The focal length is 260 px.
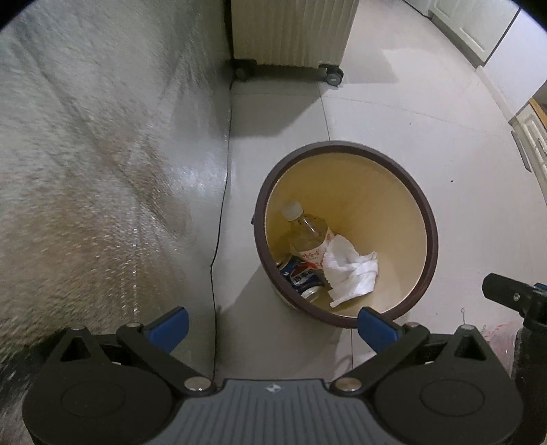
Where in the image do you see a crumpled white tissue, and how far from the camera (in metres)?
(349, 270), 0.433 metres

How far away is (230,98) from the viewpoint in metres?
0.667

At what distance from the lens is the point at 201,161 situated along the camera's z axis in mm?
359

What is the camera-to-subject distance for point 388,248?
16.29 inches

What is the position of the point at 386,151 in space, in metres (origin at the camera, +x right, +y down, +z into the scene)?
(0.329, -0.287, 0.649)

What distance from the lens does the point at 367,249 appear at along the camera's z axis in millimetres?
474

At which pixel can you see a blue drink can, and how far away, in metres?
(301,276), 0.508 metres

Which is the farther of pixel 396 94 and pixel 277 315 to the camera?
pixel 396 94

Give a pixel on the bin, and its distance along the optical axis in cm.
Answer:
(431, 219), 30.6 cm

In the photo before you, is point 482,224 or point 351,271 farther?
point 482,224

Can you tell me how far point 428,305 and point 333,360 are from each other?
275 millimetres

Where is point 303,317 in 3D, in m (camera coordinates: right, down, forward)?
(0.064, 0.139, 0.521)

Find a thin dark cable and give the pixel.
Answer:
(218, 240)

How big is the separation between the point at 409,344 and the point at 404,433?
44 millimetres

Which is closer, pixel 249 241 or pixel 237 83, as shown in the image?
pixel 249 241

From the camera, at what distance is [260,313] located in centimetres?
51.8

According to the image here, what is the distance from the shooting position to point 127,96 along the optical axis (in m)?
0.130

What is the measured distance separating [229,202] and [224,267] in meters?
0.152

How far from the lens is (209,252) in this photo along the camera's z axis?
1.522 ft

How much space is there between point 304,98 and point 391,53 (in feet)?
2.199

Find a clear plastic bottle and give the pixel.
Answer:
[308,236]

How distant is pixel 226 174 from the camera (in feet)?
1.853
